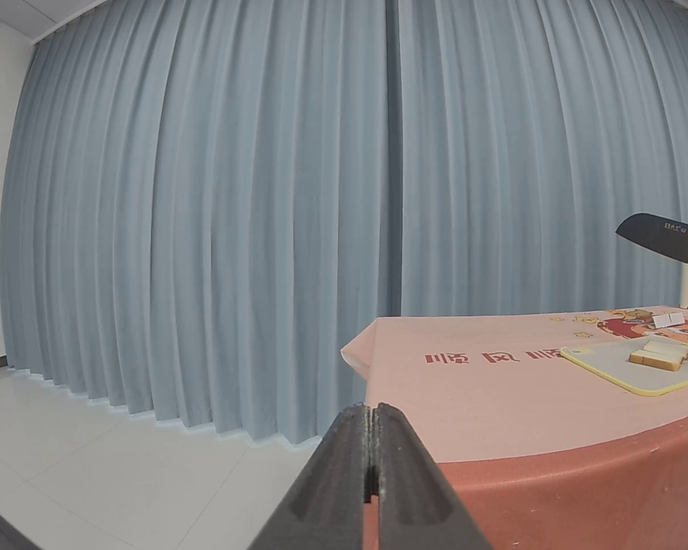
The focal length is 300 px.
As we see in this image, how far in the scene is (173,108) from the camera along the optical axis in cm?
129.9

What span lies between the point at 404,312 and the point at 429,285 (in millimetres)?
160

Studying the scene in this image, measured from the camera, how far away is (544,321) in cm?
63.2

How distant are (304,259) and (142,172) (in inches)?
38.98

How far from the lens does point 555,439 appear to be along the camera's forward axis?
0.662ft

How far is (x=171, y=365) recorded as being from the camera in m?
1.42

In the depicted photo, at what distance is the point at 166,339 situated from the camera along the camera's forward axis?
1.39 meters

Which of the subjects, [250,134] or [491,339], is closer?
[491,339]

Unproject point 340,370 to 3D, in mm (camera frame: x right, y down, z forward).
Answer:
(-15, 409, 1264)

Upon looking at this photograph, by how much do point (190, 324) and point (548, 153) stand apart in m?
1.87

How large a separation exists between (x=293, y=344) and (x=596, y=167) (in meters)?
1.65

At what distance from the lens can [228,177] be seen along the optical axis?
1.31 meters

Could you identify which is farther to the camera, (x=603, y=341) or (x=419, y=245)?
(x=419, y=245)

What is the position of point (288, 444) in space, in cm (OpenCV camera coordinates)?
(-28.1, 84.0, 136.5)

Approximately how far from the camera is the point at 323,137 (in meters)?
1.23

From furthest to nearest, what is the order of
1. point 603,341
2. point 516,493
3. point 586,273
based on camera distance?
point 586,273
point 603,341
point 516,493

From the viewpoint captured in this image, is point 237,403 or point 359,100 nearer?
point 359,100

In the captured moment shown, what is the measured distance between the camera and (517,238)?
118.9 centimetres

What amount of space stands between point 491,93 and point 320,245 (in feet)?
3.41

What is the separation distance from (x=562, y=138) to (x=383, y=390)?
144.7cm

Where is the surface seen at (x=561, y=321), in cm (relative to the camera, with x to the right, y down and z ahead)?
(51.8, 11.9, 60.9)

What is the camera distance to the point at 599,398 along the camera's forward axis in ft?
0.81

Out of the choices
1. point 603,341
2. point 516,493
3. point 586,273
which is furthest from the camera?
point 586,273
